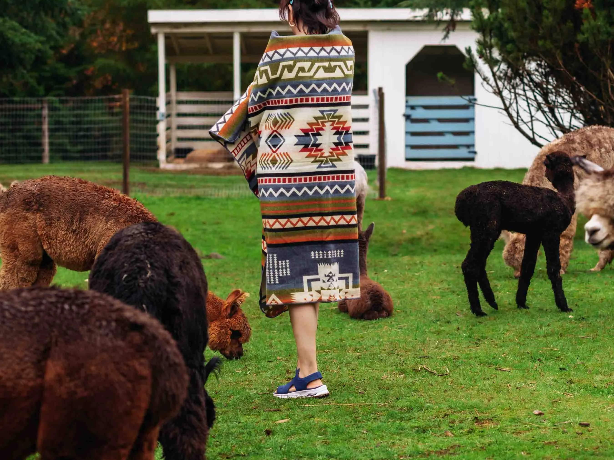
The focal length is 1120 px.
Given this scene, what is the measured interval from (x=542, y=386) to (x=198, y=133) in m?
21.2

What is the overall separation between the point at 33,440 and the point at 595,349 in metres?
5.20

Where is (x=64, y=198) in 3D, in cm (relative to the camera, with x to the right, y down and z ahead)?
(-138, -18, 647)

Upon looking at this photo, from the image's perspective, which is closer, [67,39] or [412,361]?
[412,361]

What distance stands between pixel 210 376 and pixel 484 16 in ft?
39.3

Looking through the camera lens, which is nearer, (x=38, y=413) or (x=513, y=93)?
(x=38, y=413)

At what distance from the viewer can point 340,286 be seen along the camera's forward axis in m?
6.31

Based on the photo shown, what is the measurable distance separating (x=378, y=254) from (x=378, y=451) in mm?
8248

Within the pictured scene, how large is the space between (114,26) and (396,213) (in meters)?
20.4

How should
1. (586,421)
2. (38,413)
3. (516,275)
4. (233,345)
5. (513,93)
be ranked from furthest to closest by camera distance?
(513,93) > (516,275) > (233,345) > (586,421) > (38,413)

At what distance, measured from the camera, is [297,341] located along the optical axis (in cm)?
634

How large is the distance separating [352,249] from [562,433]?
1614mm

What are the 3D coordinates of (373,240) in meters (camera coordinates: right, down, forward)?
(0.87, 0.14, 14.56)

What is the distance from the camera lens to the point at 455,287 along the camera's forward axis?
10697 mm

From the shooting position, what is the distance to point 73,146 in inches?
1019

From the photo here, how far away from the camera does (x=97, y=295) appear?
3380mm

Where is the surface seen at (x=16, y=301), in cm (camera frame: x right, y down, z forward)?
(-85, 21, 332)

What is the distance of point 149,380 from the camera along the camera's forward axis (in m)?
3.22

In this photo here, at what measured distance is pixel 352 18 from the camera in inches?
982

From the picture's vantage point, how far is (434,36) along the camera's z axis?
25424 millimetres

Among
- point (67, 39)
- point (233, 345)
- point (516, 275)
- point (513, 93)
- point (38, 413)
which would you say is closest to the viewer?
point (38, 413)

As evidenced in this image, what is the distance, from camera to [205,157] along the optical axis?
83.8 ft
